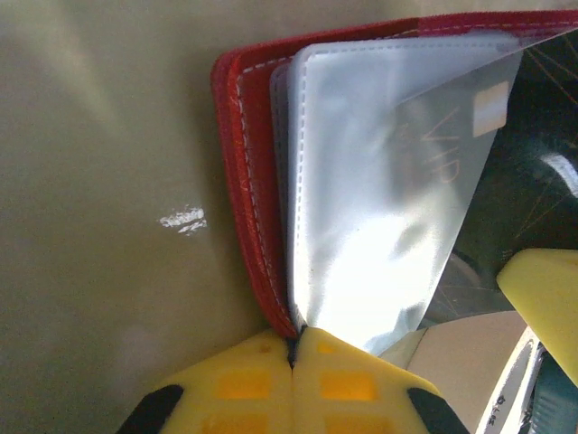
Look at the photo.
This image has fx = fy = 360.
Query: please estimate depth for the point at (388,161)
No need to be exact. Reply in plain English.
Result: Judging by eye, the point at (388,161) is 3 in from the camera.
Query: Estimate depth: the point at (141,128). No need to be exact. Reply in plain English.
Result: The camera sees the point at (141,128) at a depth of 2 in.
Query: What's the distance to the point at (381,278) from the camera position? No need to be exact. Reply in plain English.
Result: From the lens, the point at (381,278) is about 4 in away.
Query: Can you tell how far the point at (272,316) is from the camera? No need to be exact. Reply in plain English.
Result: The range from the camera to the point at (272,316) is 3 in.
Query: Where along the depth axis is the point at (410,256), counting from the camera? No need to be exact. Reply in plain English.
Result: The point at (410,256) appears at a camera distance of 4 in.
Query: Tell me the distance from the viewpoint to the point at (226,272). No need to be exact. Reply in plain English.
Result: The range from the camera to the point at (226,272) is 3 in.
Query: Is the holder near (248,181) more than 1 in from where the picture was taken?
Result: Yes
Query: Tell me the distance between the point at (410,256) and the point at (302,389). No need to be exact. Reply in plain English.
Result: The distance from the point at (410,256) to the point at (302,389) is 2 in.
